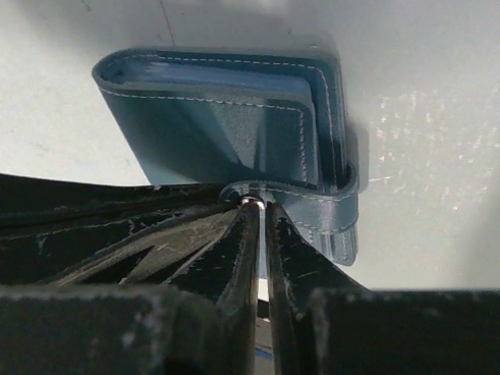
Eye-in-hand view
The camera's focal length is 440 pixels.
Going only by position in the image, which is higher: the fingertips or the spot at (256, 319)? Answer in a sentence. In the image, the fingertips appear higher than the spot at (256, 319).
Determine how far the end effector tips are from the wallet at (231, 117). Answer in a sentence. Distance is 35 mm.
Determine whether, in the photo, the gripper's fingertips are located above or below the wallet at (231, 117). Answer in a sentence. The gripper's fingertips appear below the wallet at (231, 117) in the photo.
